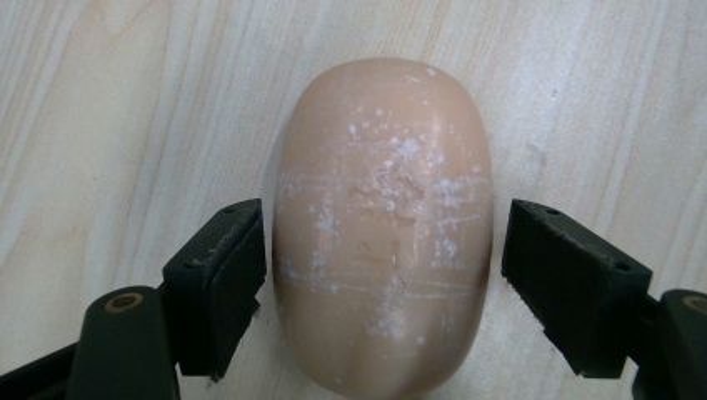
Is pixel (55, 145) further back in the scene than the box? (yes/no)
Not in the image.

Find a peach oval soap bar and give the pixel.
(384, 225)

